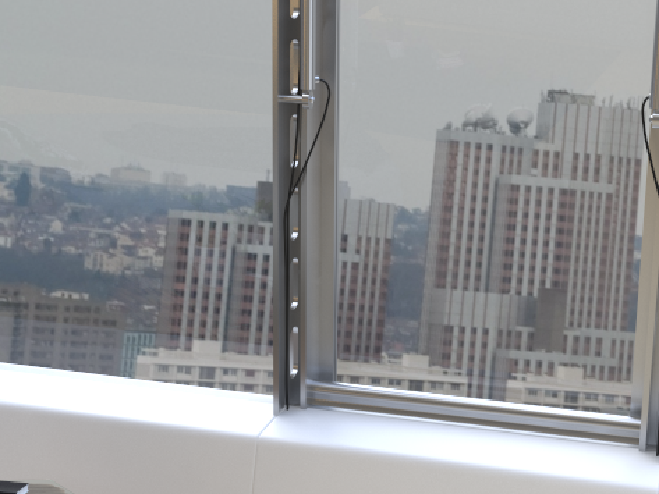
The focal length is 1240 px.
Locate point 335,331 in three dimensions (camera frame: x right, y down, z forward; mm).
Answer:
(25, 359, 5226)

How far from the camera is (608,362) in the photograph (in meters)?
4.89

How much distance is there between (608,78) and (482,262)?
0.89 meters

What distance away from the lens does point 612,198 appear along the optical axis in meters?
4.73

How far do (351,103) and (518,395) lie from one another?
1375mm

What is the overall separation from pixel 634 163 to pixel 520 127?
0.46 m

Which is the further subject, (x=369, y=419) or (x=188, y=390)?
(x=188, y=390)

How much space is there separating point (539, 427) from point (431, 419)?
0.44 metres

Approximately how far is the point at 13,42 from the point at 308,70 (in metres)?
1.49

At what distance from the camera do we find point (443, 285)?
5.03 meters

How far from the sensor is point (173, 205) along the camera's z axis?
5334mm

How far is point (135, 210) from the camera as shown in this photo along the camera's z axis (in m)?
5.40

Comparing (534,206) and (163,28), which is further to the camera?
(163,28)

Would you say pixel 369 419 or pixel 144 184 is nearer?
pixel 369 419

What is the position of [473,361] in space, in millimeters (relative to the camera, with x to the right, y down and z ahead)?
(592, 470, 5069)

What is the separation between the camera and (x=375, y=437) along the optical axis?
483 cm

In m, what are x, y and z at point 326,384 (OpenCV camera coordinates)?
(-0.01, 0.57, 5.13)

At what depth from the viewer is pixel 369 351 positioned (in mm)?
5206

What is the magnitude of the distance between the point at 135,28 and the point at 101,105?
37 centimetres

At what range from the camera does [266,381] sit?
17.7 ft

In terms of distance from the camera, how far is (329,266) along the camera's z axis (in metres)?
5.13
